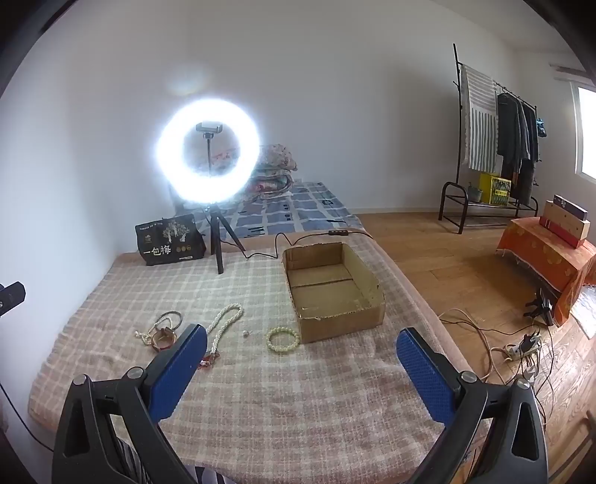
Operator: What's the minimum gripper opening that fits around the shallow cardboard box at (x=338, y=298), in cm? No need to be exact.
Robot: about 19cm
